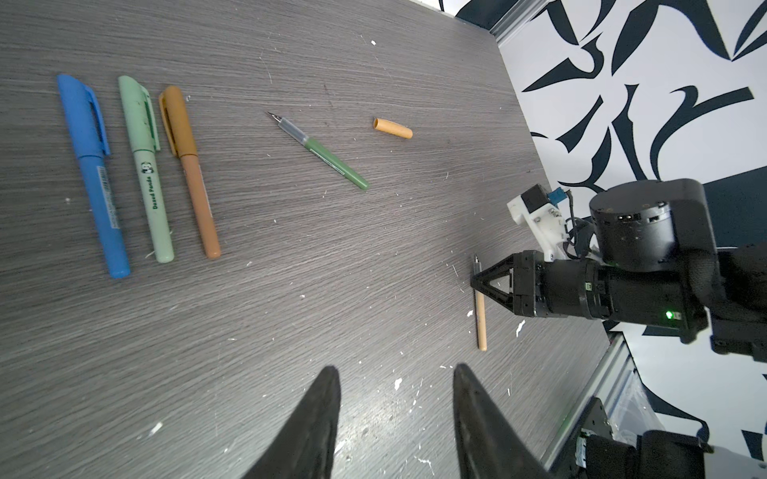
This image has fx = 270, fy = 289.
hand-frame displacement to the blue pen cap:
8.5 inches left, 3.2 inches up and 5.7 inches forward.
left-right and up-down from the tool axis to the dark green pen at <312, 145>:
3.2 inches left and 1.4 inches up.
the dark green pen at <312, 145> camera depth:
11.2 inches.
required lateral move for the tan pen at <171, 98>:
Left.
the tan pen at <171, 98> along-axis distance ahead of gripper:
7.1 inches.
Up or down in image to aim the jaws at the tan pen at <171, 98>:
Up.
